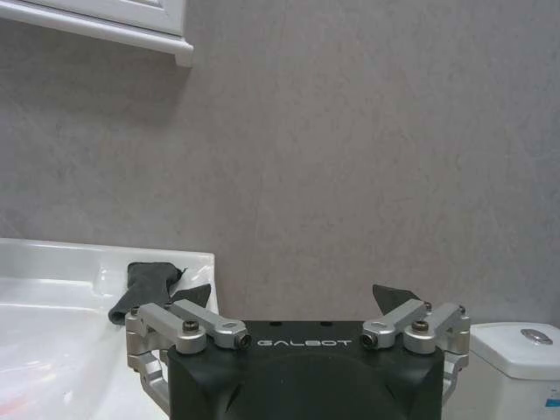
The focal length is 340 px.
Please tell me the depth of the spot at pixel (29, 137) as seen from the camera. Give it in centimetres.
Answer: Its depth is about 58.4 cm.
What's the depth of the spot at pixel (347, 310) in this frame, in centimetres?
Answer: That's 79.9 cm.
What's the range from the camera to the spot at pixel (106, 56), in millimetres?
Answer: It's about 584 mm away.
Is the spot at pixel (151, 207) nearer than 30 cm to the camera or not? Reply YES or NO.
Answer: NO.
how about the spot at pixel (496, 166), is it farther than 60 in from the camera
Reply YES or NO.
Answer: NO.
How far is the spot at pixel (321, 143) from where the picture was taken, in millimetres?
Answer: That's 701 mm.
